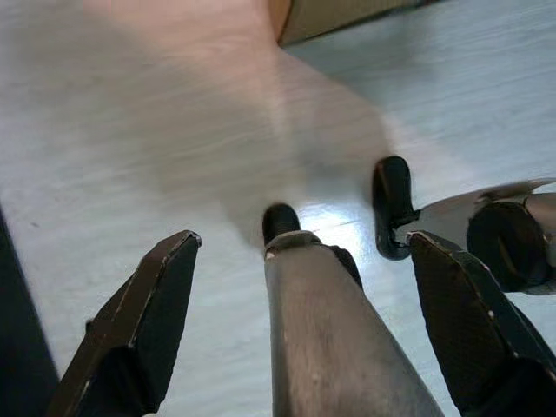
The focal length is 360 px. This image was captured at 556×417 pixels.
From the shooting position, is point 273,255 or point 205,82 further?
point 205,82

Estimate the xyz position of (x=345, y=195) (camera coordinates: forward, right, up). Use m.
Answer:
(0.618, 0.112, 0.026)

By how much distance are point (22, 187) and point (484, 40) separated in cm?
84.6

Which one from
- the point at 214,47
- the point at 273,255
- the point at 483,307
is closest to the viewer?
the point at 483,307

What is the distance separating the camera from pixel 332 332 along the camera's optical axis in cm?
15.8

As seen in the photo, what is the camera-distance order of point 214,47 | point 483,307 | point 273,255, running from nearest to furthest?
point 483,307
point 273,255
point 214,47

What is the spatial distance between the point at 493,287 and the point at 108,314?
0.082m

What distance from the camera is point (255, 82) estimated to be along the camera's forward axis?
0.606 m

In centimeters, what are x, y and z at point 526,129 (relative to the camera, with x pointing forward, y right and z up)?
(63.8, 44.8, 14.6)

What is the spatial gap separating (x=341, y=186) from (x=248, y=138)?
181 millimetres

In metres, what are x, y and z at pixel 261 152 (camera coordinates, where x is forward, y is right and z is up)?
(0.606, -0.035, 0.098)

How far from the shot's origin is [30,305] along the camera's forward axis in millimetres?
617

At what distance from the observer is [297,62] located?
2.002 ft

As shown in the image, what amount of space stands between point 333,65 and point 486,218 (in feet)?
1.306

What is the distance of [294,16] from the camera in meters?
0.470

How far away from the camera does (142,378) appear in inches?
2.81

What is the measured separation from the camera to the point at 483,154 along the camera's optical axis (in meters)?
0.637

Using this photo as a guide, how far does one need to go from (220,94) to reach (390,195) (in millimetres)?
341

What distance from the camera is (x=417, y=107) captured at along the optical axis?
61.2 centimetres

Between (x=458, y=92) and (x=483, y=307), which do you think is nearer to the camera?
(x=483, y=307)

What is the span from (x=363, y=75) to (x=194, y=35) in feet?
0.989

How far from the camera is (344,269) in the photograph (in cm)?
24.9
